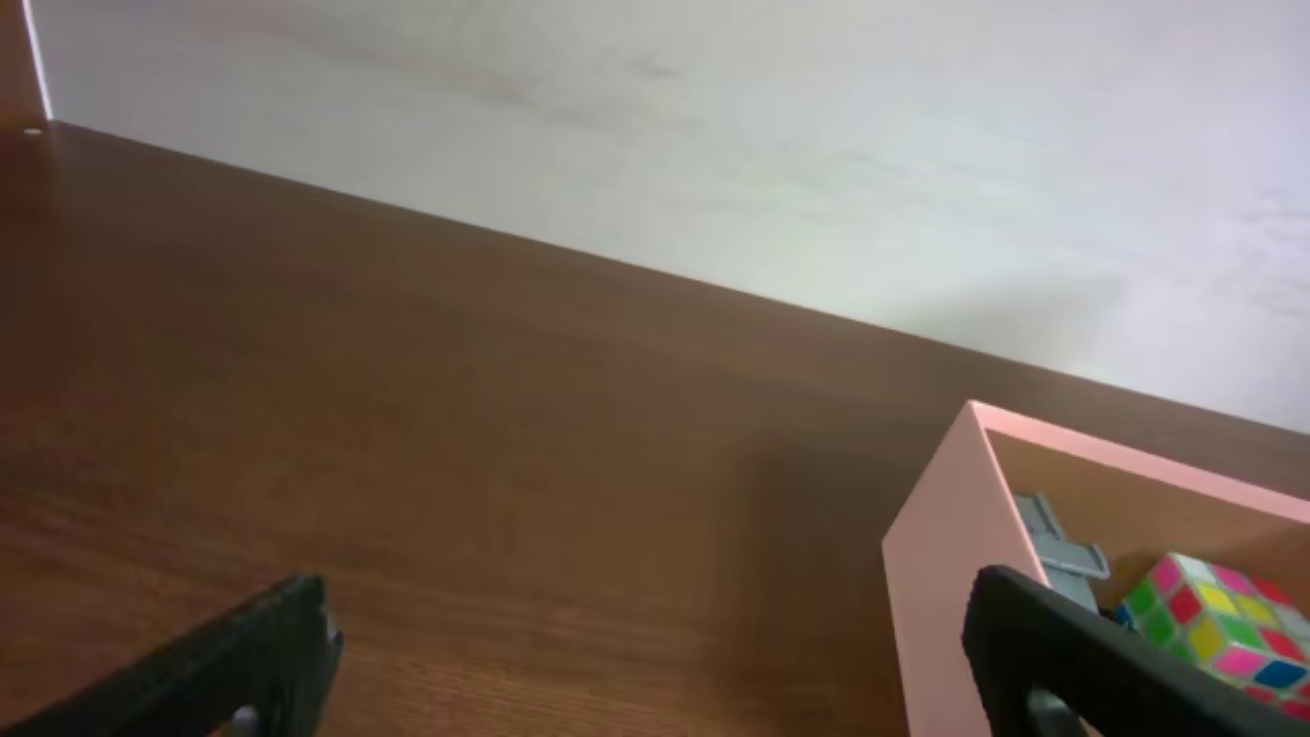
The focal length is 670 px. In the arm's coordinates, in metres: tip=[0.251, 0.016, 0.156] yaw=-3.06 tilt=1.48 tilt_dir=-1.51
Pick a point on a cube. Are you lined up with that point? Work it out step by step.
Cube: at (1218, 619)
Going straight down, the gripper lands: below the picture
Error right in the picture: about 0.273 m
Error up in the picture: about 0.124 m
Picture right, in the arm's axes = (cos(yaw), sin(yaw)) = (cos(-3.06), sin(-3.06)) = (-0.997, -0.082)
Picture up, in the arm's axes = (-sin(yaw), cos(yaw)) = (0.082, -0.997)
Move = error right * picture right + error up * picture up = 0.273 * (-0.997, -0.082) + 0.124 * (0.082, -0.997) = (-0.262, -0.146) m
Goal = tip + move = (0.251, 0.016) + (-0.262, -0.146) = (-0.011, -0.130) m
Length of the move = sqrt((-0.262)^2 + (-0.146)^2) = 0.300 m
Lined up (within 0.02 m)? 0.300 >= 0.02, so no
